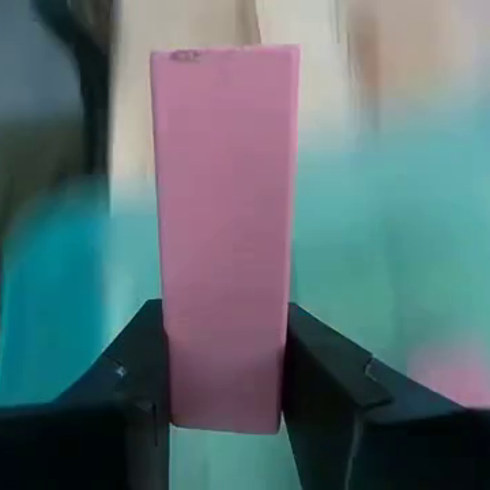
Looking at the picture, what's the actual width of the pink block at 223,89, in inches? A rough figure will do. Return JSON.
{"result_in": 1}
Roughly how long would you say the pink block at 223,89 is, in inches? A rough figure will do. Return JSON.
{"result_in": 3}
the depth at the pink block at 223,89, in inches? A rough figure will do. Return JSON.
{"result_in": 3}
